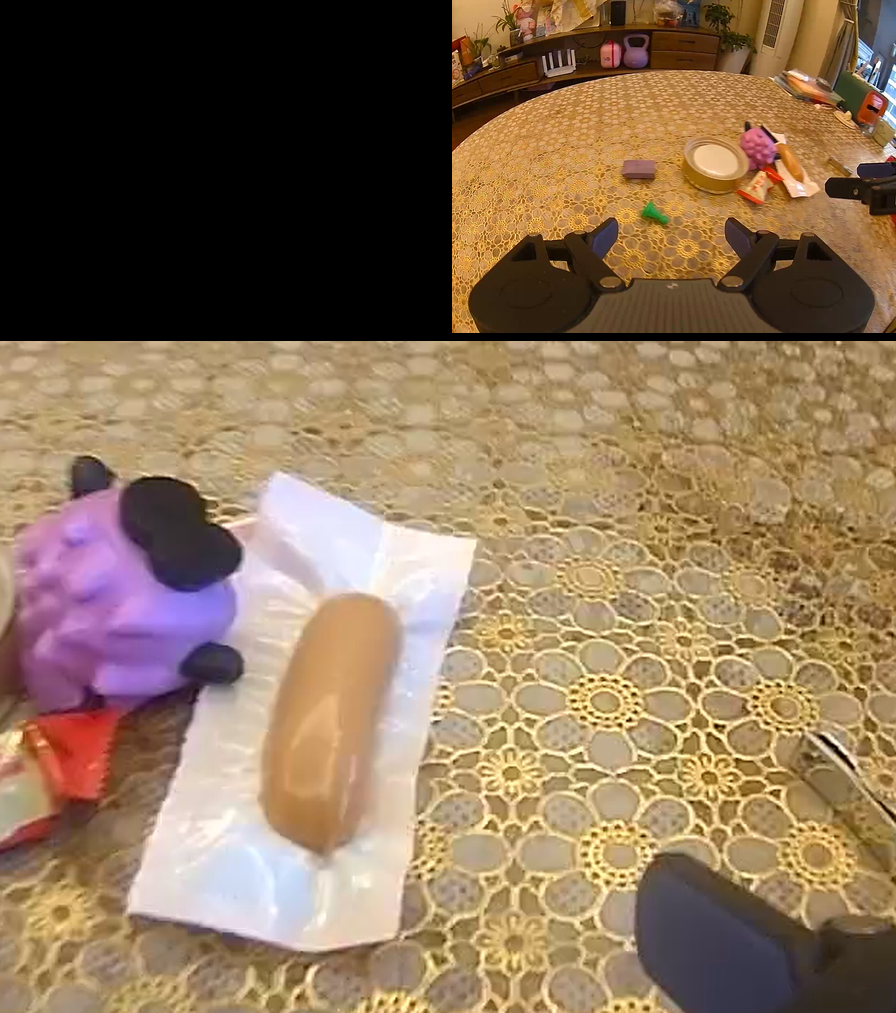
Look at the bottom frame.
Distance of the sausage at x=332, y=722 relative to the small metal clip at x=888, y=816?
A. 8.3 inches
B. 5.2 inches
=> B
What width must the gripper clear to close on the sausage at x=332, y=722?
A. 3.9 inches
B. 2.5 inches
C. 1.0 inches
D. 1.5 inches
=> C
